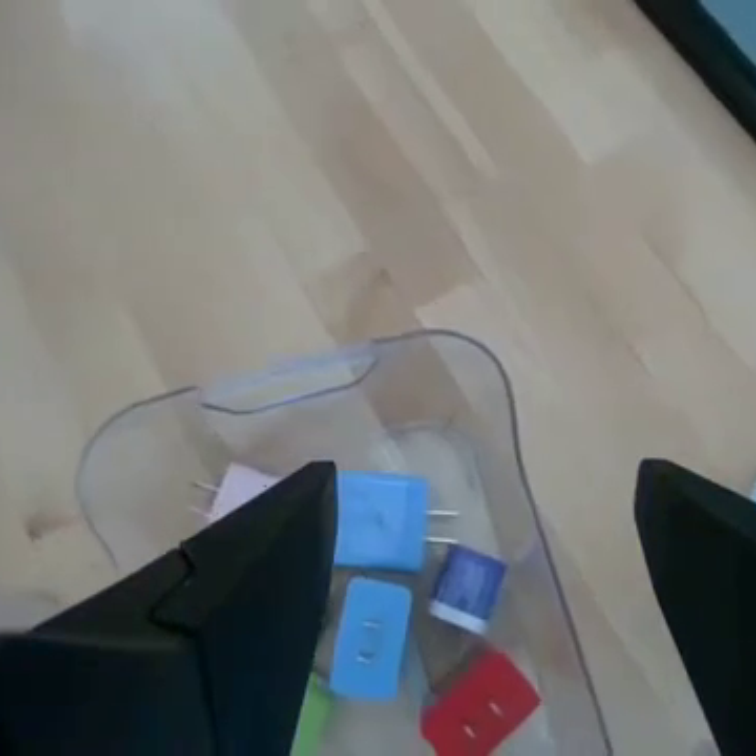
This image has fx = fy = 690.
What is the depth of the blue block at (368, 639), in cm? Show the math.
Actual size ~ 2.8 cm
Edges: (338, 635), (404, 645)
Apparent size = sqrt((404 - 338)**2 + (645 - 635)**2) = 67 px
Distance = focal length * actual size / apparent size = 690 * 2.8 / 67 = 28.8 cm
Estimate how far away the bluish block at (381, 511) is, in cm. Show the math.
Actual size ~ 4.4 cm
Edges: (379, 567), (384, 473)
Apparent size = sqrt((384 - 379)**2 + (567 - 473)**2) = 94 px
Distance = focal length * actual size / apparent size = 690 * 4.4 / 94 = 32.3 cm
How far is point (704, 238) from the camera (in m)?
0.402
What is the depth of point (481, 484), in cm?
35.8
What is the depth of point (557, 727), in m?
0.324
